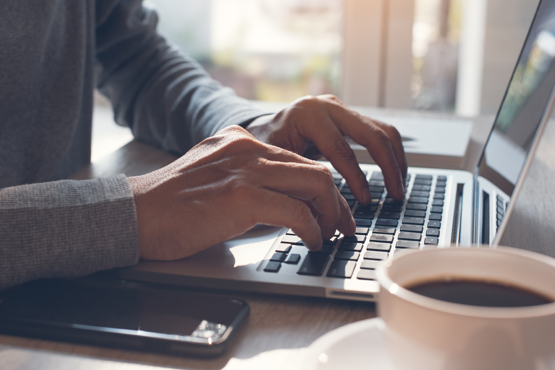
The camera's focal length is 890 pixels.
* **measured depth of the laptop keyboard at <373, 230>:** 62.7 cm
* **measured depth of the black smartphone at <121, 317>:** 52.5 cm
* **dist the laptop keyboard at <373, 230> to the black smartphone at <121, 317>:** 20.1 cm
